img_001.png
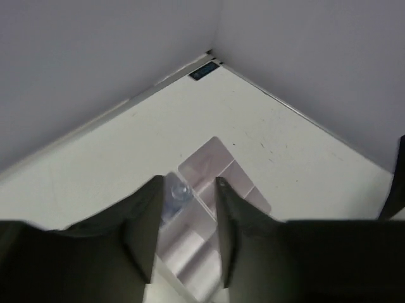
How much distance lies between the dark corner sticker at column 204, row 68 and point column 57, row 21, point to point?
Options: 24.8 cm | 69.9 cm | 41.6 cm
41.6 cm
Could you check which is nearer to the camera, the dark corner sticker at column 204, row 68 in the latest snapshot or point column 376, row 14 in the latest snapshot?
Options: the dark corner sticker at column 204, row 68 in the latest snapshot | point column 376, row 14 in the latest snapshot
point column 376, row 14 in the latest snapshot
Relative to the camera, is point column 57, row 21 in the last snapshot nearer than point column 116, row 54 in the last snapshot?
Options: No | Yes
Yes
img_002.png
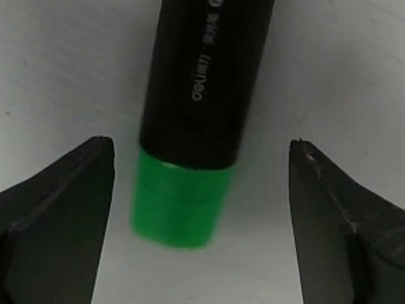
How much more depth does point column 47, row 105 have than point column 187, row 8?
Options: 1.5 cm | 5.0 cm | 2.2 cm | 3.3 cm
3.3 cm
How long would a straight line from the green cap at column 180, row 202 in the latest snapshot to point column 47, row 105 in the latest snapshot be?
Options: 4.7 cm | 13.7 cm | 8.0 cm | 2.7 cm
4.7 cm
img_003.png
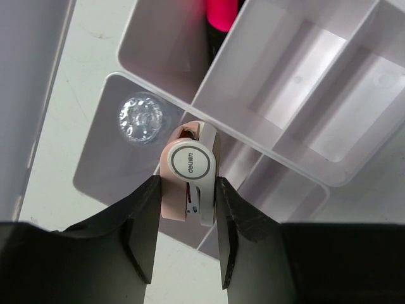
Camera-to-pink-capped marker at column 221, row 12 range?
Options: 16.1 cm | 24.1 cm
16.1 cm
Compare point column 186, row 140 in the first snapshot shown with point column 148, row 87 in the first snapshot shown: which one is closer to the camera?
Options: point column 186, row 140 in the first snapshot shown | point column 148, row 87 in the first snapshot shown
point column 186, row 140 in the first snapshot shown
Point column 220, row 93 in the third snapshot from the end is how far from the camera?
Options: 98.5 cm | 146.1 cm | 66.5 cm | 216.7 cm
66.5 cm
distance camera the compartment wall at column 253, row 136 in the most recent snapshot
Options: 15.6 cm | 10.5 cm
15.6 cm
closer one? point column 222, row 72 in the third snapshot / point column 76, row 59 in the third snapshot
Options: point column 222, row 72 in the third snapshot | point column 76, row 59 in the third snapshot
point column 222, row 72 in the third snapshot
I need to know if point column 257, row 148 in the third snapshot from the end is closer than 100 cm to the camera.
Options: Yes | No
Yes
